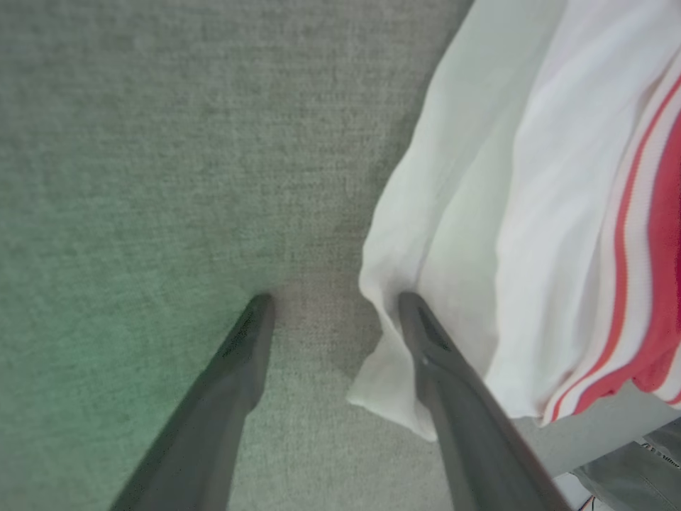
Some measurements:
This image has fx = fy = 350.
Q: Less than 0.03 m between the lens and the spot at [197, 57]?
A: Nope
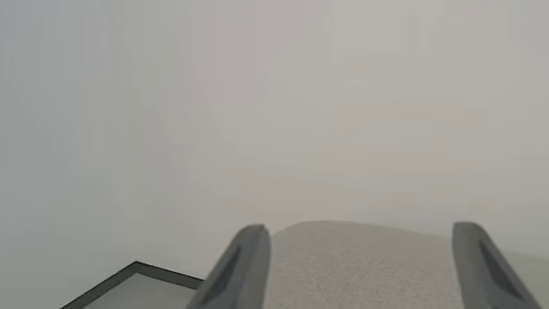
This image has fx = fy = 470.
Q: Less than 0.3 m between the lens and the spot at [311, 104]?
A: Nope
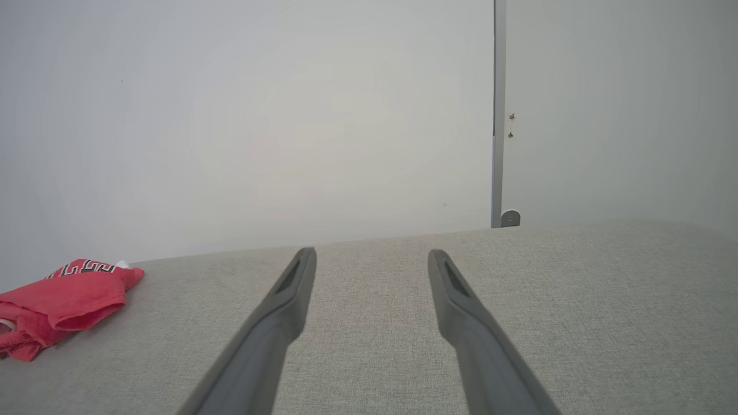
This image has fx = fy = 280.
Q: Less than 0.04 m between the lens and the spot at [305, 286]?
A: Nope
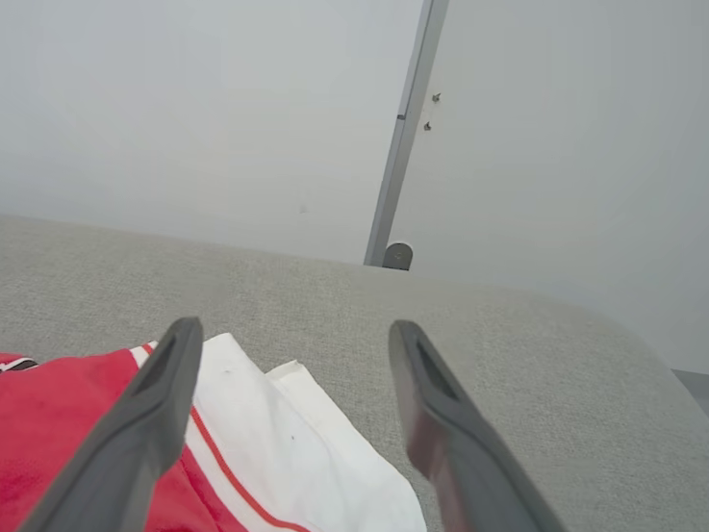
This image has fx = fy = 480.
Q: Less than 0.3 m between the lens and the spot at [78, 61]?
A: Nope
